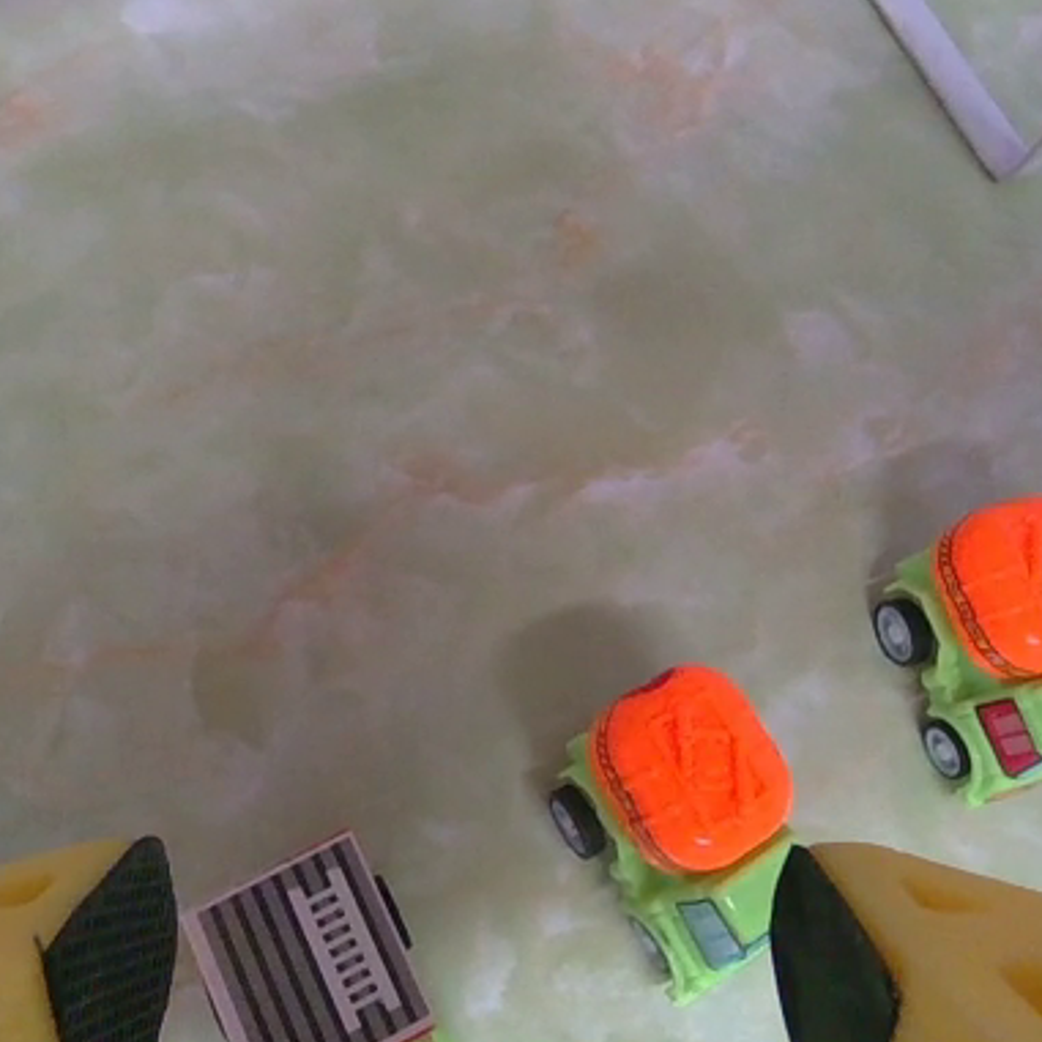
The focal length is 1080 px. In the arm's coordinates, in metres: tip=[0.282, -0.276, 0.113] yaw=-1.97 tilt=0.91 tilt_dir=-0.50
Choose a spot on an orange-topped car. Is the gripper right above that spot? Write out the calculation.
Orange-topped car: at (685, 794)
Spot straight below the gripper: (406, 880)
Gap right in the image ≈ 0.040 m
Gap up in the image ≈ 0.011 m
Image right, in the arm's axes = (cos(yaw), sin(yaw)) = (cos(-1.97), sin(-1.97)) = (-0.389, -0.921)
Image up, in the arm's axes = (-sin(yaw), cos(yaw)) = (0.921, -0.389)
Move = gap right * image right + gap up * image up = 0.040 * (-0.389, -0.921) + 0.011 * (0.921, -0.389) = (-0.005, -0.041) m
Goal = tip + move = (0.282, -0.276) + (-0.005, -0.041) = (0.277, -0.317) m
Length of the move = sqrt((-0.005)^2 + (-0.041)^2) = 0.041 m
Lined up (within 0.02 m)? 0.041 >= 0.02, so no
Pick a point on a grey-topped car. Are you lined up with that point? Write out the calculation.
Grey-topped car: at (315, 972)
Spot straight below the gripper: (406, 880)
Gap right in the image ≈ -0.014 m
Gap up in the image ≈ -0.013 m
Image right, in the arm's axes = (cos(yaw), sin(yaw)) = (cos(-1.97), sin(-1.97)) = (-0.389, -0.921)
Image up, in the arm's axes = (-sin(yaw), cos(yaw)) = (0.921, -0.389)
Move = gap right * image right + gap up * image up = -0.014 * (-0.389, -0.921) + (-0.013) * (0.921, -0.389) = (-0.007, 0.018) m
Goal = tip + move = (0.282, -0.276) + (-0.007, 0.018) = (0.275, -0.258) m
Length of the move = sqrt((-0.007)^2 + 0.018^2) = 0.019 m
Lined up (within 0.02 m)? 0.019 < 0.02, so yes
